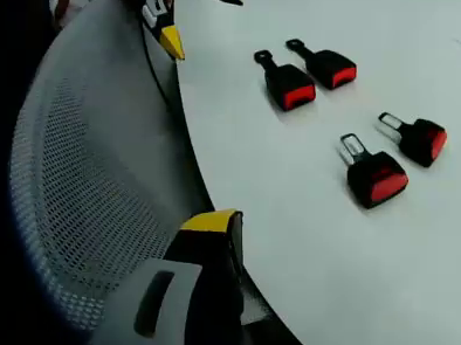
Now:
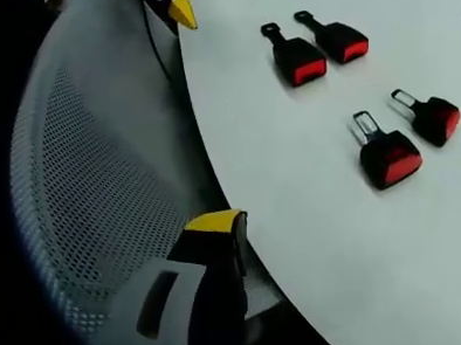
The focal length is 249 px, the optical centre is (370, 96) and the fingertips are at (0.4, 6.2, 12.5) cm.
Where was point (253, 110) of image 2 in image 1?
[245, 133]
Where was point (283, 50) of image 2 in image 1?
[275, 76]
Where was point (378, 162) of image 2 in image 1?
[364, 182]
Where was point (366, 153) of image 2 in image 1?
[353, 174]
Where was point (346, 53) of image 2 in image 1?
[335, 79]
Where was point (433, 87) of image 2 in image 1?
[420, 109]
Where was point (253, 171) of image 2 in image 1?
[244, 190]
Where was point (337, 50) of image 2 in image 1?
[326, 76]
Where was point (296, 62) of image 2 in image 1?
[287, 87]
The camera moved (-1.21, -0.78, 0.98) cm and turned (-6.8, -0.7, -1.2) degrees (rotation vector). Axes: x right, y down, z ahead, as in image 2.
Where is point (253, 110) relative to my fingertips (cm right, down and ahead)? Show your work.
In image 1: (245, 133)
Lens distortion: too large to triangulate
Depth ≈ 27.5 cm
Right of the camera ≈ -14.0 cm
Down from the camera ≈ 1.6 cm
Offset = (right, down, depth) - fingertips = (-14.0, 1.6, 27.5) - (0.4, 6.2, 12.5) = (-14.4, -4.6, 15.0) cm
Between the fingers? no
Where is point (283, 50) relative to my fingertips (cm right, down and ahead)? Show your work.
In image 1: (275, 76)
Lens distortion: small
With the camera's turn undone = (275, 76) rotated by (6.8, 0.7, 1.2) degrees = (278, 44)
Parallax in y = 44 - 50 = -6 px, too small to triangulate
Depth ≈ 30.7 cm
Right of the camera ≈ -11.3 cm
Down from the camera ≈ -6.0 cm
Offset = (right, down, depth) - fingertips = (-11.3, -6.0, 30.7) - (0.4, 6.2, 12.5) = (-11.7, -12.2, 18.2) cm
Between the fingers? no
